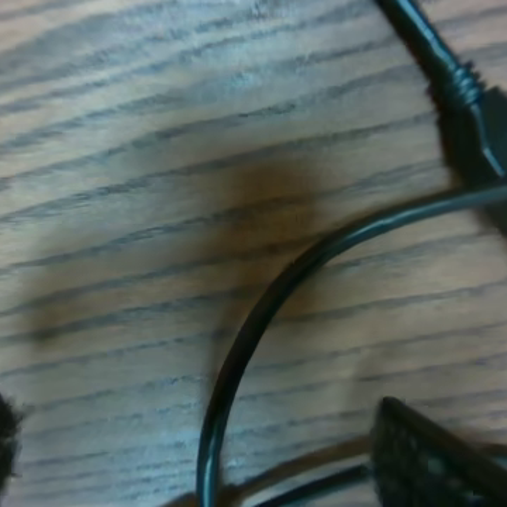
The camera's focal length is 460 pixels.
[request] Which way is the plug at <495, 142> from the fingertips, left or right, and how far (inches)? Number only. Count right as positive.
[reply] 2.4
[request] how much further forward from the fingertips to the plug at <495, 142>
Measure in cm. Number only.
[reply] 2.2
